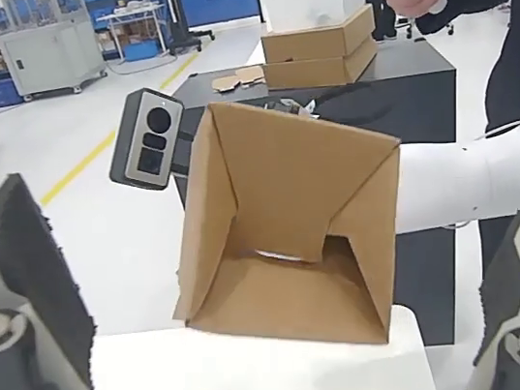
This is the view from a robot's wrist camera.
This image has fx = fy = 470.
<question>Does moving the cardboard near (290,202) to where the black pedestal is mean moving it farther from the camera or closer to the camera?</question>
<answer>Farther</answer>
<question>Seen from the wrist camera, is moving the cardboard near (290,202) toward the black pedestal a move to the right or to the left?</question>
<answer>Right</answer>
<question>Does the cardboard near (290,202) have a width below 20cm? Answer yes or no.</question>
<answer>Yes</answer>
